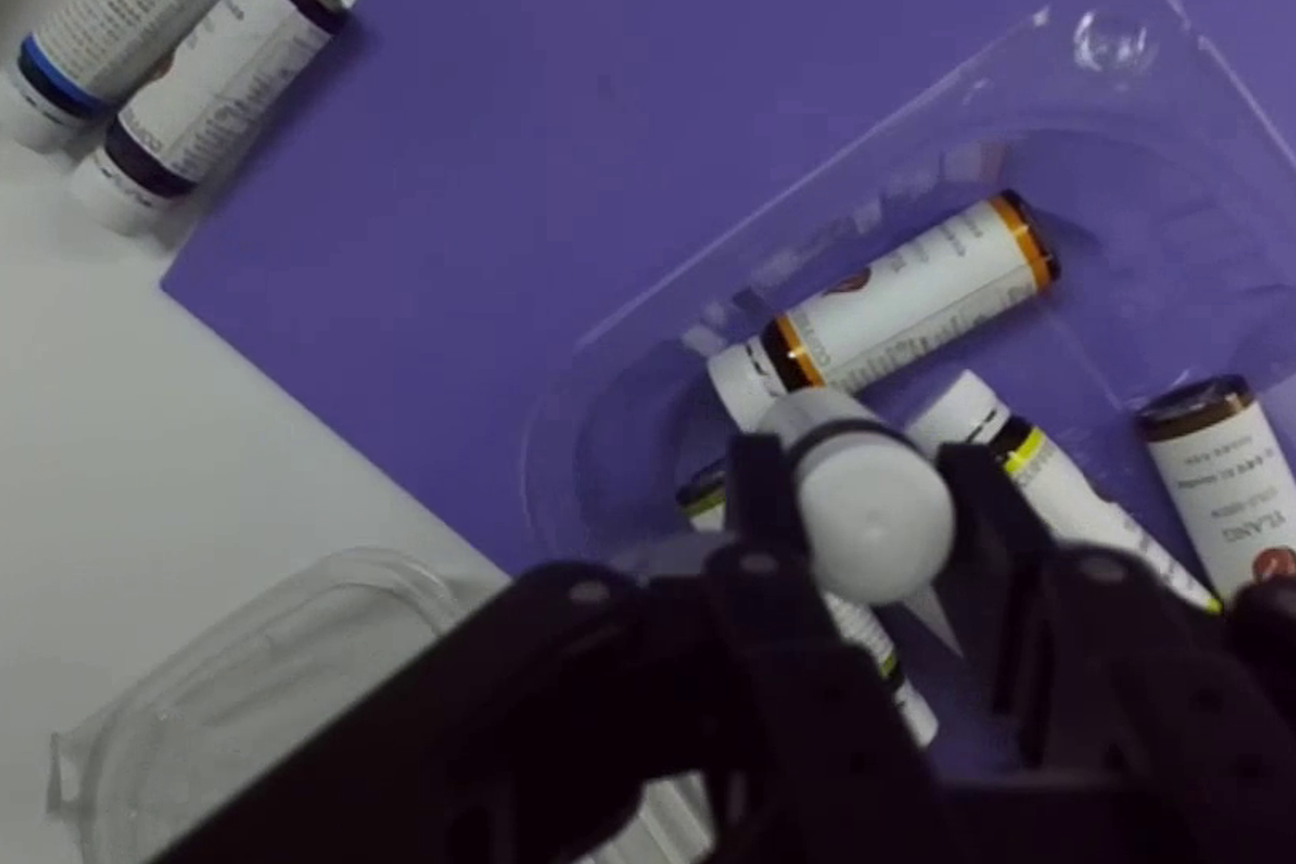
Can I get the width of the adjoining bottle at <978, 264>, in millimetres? 23 millimetres.
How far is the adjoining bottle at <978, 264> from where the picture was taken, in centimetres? 25.0 centimetres.
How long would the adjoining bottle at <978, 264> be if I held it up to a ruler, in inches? 3.0 inches.
